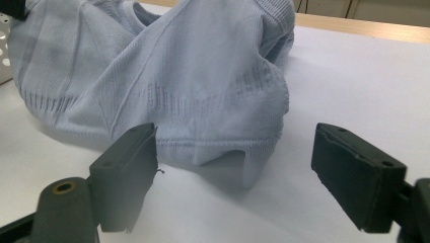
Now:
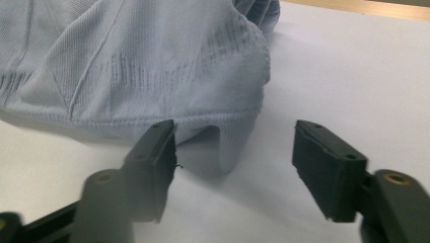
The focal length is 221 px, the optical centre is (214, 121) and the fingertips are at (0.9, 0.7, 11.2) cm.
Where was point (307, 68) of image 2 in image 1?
[321, 91]
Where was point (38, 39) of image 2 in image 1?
[82, 67]
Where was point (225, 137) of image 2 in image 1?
[249, 159]
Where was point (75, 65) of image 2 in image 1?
[117, 92]
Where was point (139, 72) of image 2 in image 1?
[171, 98]
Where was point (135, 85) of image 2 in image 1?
[167, 110]
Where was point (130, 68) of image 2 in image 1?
[163, 95]
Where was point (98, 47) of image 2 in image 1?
[137, 76]
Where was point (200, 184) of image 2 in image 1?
[223, 198]
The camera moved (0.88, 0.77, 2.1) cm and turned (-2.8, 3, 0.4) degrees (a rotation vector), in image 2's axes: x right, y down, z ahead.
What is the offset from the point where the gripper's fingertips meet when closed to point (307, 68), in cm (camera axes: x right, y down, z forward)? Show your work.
Match in image 1: (321, 91)
Lens distortion: small
Corrected for the turn = (321, 91) rotated by (2.8, -3, -0.4) degrees = (308, 80)
Shift in y = 80 − 68 = 12 px
Pixels from centre = 80 − 121 = -41 px
Depth = (focal length × move down − pixels from centre × move ahead) / shift = (221 × 0.77 − (-41) × 2.1) / 12 = (170.17 − (-86.1)) / 12 = 256.27 / 12 = 21.4 cm
Right of the camera = (x − centre x) × depth / focal length = (307 − 214) × 21.4 / 221 = 9.0 cm
Down from the camera = (y − centre y) × depth / focal length = (68 − 121) × 21.4 / 221 = -5.1 cm
From the fingertips = (right, down, depth) − fingertips = (9.0, -5.1, 21.4) − (0.9, 0.7, 11.2) = (8.1, -5.8, 10.2) cm
Would the fingertips close on that exact spot? no
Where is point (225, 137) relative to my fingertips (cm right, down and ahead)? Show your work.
Match in image 1: (249, 159)
Lens distortion: small
Corrected for the turn = (249, 159) rotated by (2.8, -3, -0.4) degrees = (237, 148)
Shift in x = 237 − 225 = 12 px
Pixels from centre = 237 − 214 = 23 px
Depth = (focal length × move right − pixels from centre × move ahead) / shift = (221 × 0.88 − 23 × 2.1) / 12 = (194.48 − 48.3) / 12 = 146.18 / 12 = 12.2 cm
Right of the camera = (x − centre x) × depth / focal length = (225 − 214) × 12.2 / 221 = 0.6 cm
Down from the camera = (y − centre y) × depth / focal length = (137 − 121) × 12.2 / 221 = 0.9 cm
From the fingertips = (right, down, depth) − fingertips = (0.6, 0.9, 12.2) − (0.9, 0.7, 11.2) = (-0.3, 0.2, 1.0) cm
Would the fingertips close on that exact spot? maybe
